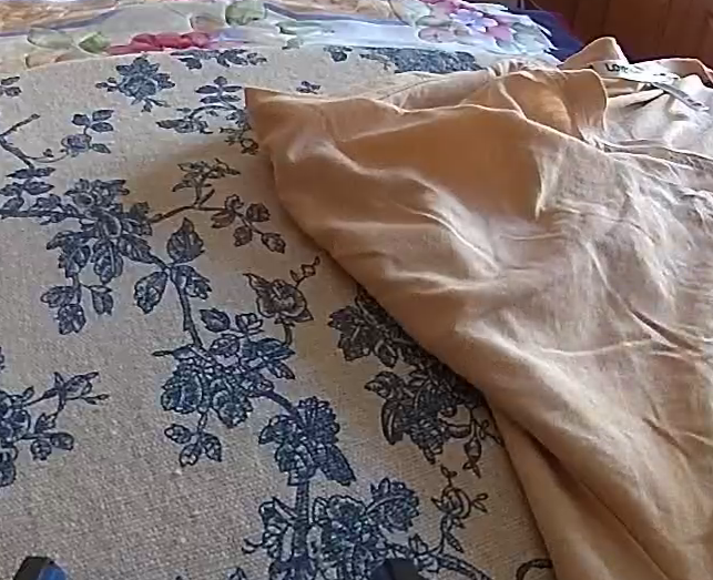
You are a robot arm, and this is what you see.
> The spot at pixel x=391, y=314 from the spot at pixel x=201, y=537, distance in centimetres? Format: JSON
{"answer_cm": 7.6}
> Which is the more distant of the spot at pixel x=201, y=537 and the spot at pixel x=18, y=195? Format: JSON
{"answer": "spot at pixel x=18, y=195"}
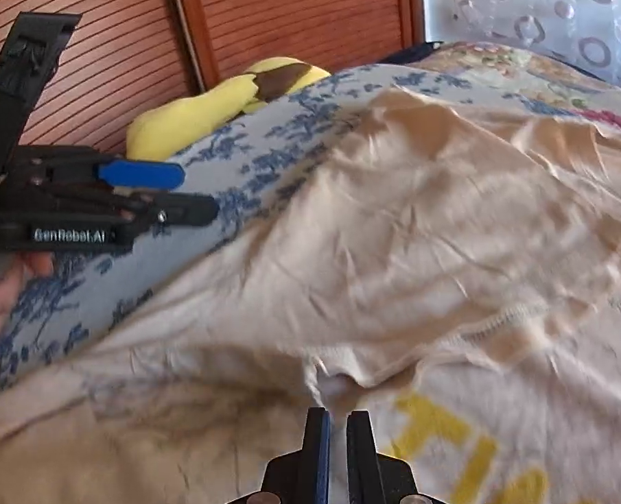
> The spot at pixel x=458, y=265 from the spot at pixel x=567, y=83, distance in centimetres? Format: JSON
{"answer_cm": 115.4}
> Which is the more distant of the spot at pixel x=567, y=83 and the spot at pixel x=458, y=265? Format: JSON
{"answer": "spot at pixel x=567, y=83"}
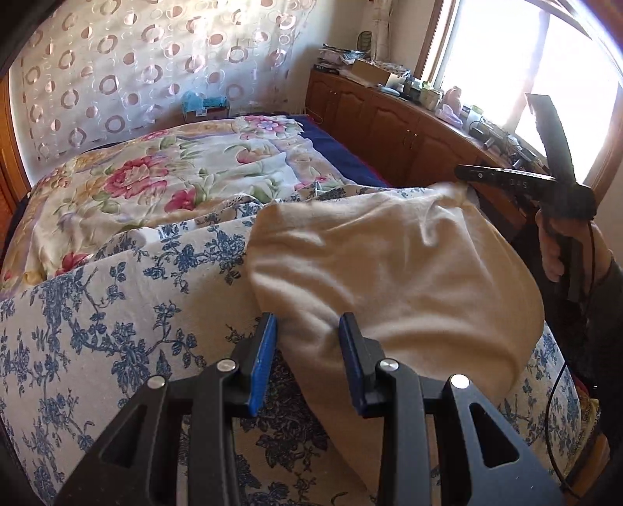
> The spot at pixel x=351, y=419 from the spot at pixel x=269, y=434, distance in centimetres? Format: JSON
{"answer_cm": 4.5}
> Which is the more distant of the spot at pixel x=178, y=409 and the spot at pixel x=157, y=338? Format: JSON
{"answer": "spot at pixel x=157, y=338"}
